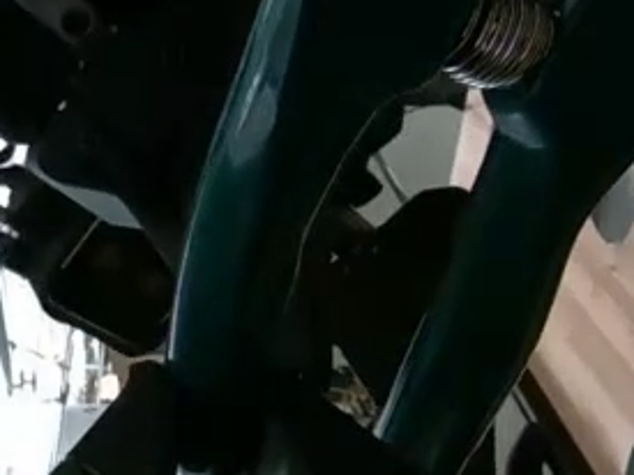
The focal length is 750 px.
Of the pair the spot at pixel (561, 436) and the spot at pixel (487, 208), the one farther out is the spot at pixel (561, 436).
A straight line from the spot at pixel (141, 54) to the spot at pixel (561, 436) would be 61.4 centimetres long.
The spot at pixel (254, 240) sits 9.3 centimetres from the camera.
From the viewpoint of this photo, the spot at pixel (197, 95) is 15.2 centimetres away.
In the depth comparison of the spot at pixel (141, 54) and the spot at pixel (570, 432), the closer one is the spot at pixel (141, 54).
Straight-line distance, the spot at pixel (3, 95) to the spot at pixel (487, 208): 9.6 centimetres.
